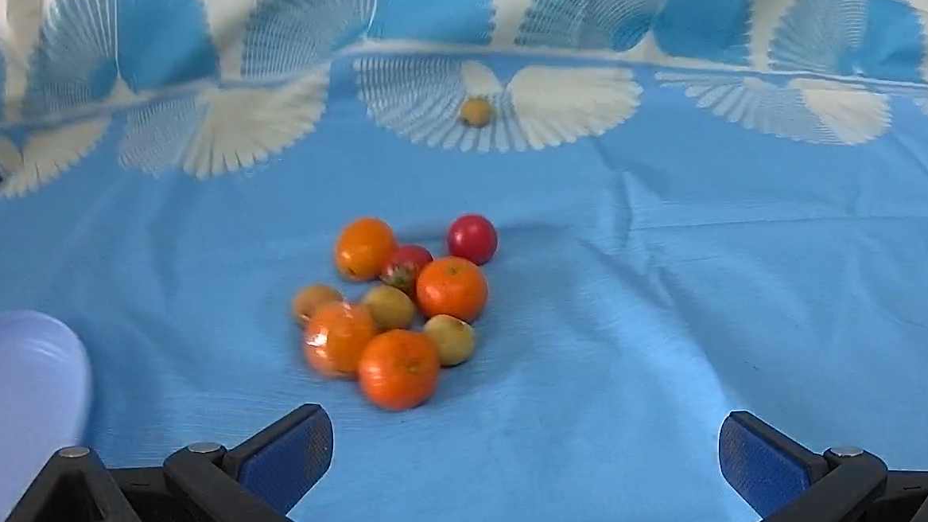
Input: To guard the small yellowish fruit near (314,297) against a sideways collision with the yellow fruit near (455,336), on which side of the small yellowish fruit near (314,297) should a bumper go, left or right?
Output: right
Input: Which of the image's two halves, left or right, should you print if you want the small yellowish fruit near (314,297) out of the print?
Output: right
